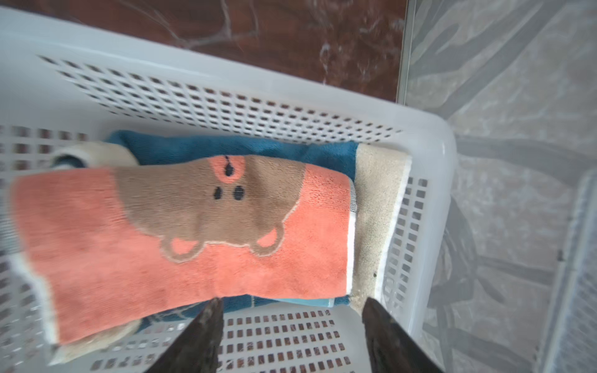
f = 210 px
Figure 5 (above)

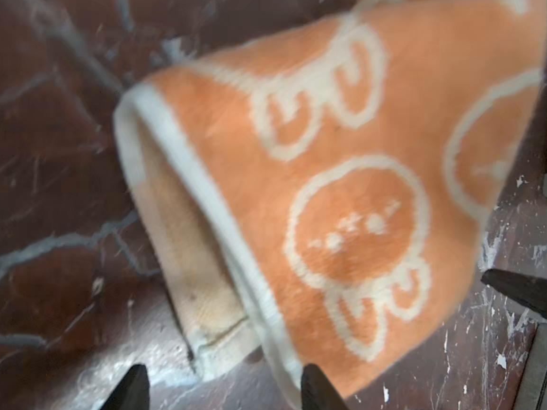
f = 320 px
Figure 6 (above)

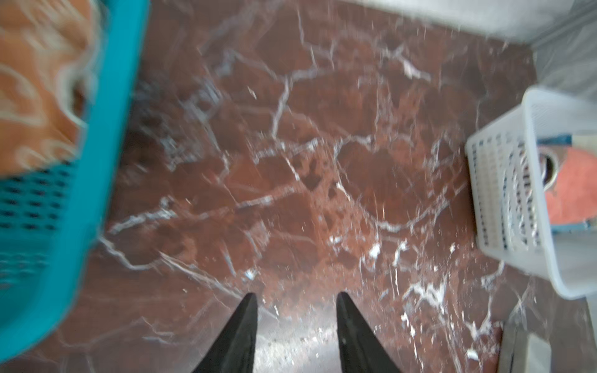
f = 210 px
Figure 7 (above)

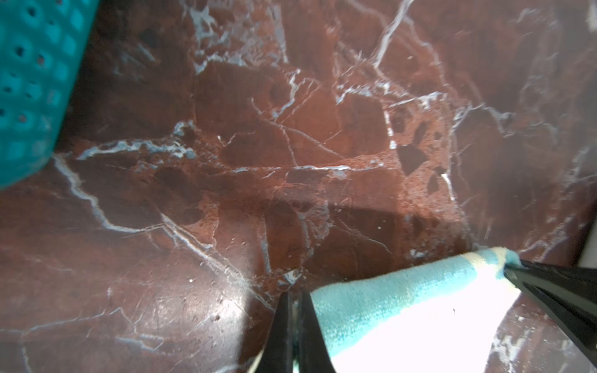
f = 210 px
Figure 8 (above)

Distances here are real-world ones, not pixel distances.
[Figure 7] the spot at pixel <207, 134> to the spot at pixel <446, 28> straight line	49.9 centimetres
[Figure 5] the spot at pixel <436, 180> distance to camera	19.4 centimetres
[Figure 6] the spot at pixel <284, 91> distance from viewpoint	8.2 centimetres
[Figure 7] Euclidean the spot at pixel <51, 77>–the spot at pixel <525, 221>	52.0 centimetres
